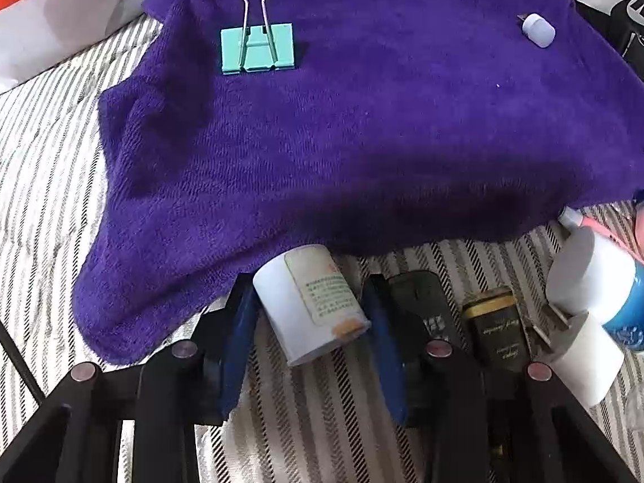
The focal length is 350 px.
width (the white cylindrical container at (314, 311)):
0.026 m
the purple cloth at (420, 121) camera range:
0.166 m
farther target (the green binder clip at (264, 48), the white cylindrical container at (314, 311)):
the green binder clip
